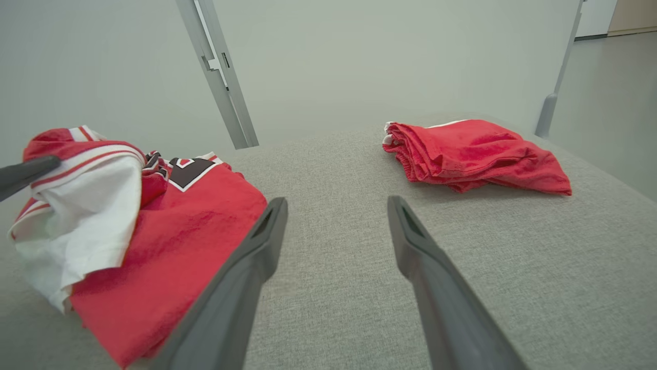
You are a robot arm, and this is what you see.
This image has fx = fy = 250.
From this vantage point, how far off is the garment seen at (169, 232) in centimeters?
19.5 centimeters, roughly.

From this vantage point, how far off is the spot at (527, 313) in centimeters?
16.4 centimeters, roughly.

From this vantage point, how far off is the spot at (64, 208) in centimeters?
19.3 centimeters, roughly.

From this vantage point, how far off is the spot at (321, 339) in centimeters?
17.0 centimeters, roughly.

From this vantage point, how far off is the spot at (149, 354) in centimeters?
16.1 centimeters, roughly.

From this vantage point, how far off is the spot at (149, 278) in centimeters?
17.5 centimeters, roughly.

